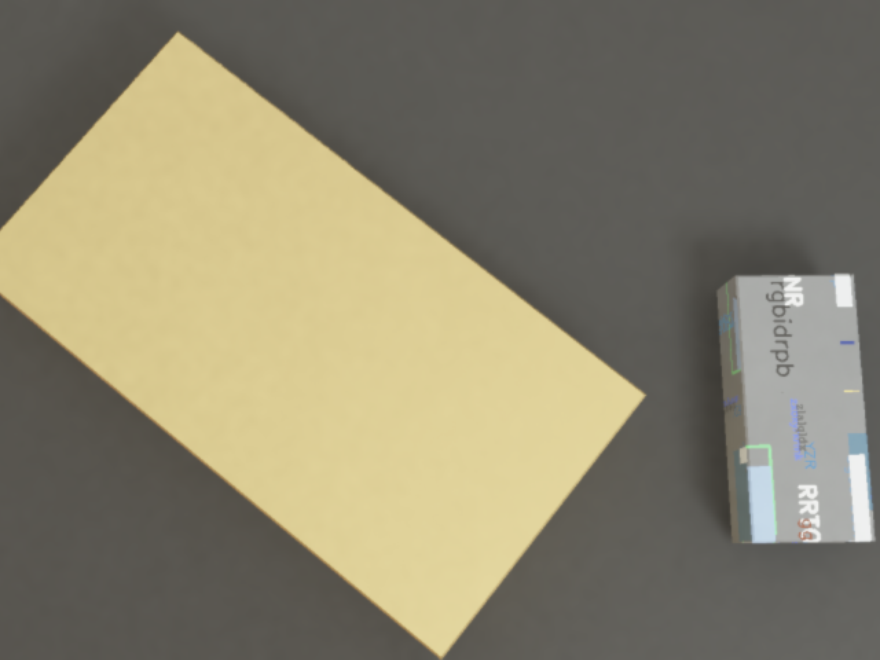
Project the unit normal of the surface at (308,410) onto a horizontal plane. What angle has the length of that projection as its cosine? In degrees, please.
90

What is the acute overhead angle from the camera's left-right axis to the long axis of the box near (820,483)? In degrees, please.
89

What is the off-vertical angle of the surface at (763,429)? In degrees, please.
90

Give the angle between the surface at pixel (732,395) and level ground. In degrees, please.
90

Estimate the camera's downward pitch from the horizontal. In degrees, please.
79

